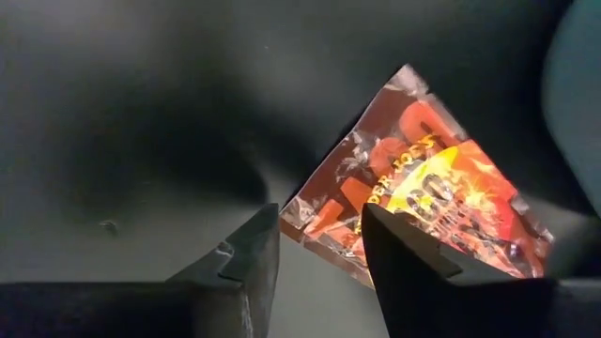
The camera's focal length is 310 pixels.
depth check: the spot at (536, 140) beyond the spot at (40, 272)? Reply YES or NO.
YES
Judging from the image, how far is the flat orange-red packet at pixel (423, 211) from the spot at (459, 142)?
About 35 mm
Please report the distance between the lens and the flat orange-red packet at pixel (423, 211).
About 140 mm
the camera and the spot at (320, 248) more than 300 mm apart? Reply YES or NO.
NO
